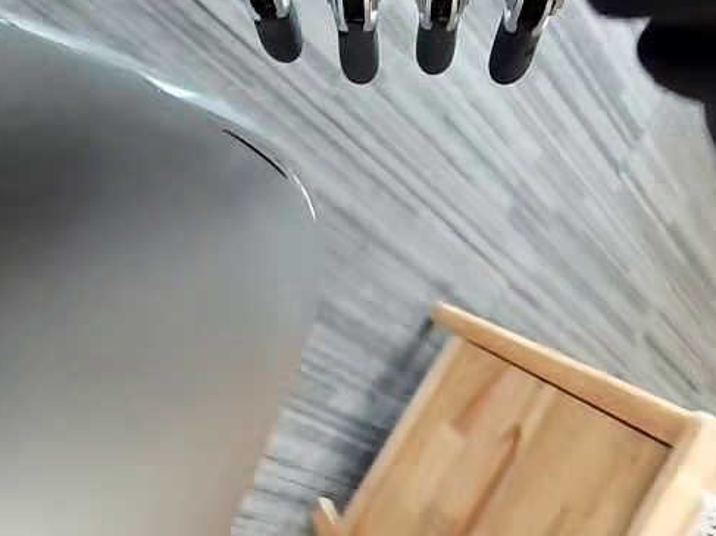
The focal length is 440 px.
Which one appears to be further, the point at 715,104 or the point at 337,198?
the point at 337,198

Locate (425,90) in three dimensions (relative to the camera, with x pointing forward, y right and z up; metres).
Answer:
(0.651, 0.100, 0.262)

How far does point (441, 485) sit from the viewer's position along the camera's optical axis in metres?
0.556

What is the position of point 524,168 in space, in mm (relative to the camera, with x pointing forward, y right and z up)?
(753, 286, 173)

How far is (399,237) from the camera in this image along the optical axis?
65.5 centimetres

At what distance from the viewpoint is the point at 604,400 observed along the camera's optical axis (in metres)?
0.444

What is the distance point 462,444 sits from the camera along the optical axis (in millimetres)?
565

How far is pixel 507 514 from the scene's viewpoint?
1.530 ft

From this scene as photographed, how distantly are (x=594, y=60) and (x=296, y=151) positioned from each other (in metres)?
0.609

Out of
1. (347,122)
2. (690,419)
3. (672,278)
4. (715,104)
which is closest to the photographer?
(715,104)

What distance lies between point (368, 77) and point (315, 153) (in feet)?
1.377

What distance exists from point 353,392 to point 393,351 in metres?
0.084

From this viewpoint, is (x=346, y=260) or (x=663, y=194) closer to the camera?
(x=346, y=260)

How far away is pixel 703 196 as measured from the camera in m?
1.005

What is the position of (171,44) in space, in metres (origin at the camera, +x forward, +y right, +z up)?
(0.500, -0.203, 0.244)

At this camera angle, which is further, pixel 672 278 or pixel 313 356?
pixel 672 278

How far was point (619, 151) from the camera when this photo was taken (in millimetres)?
860

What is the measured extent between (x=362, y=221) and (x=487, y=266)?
9.78 inches

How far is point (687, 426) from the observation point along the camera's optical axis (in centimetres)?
37.6

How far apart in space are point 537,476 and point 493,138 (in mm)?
501

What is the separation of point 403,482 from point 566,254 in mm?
510

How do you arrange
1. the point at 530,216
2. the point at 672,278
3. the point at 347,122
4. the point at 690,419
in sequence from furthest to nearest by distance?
the point at 672,278
the point at 530,216
the point at 347,122
the point at 690,419

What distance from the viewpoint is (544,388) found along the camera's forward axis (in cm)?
51.1
